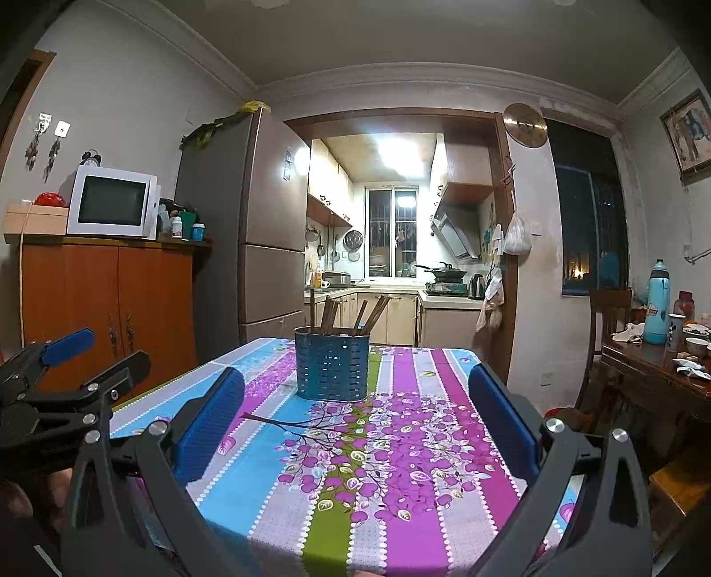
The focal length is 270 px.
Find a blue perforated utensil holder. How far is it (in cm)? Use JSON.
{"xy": [332, 363], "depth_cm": 51.5}
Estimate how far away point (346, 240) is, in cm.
389.6
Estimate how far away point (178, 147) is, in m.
1.203
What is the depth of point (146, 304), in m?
0.824
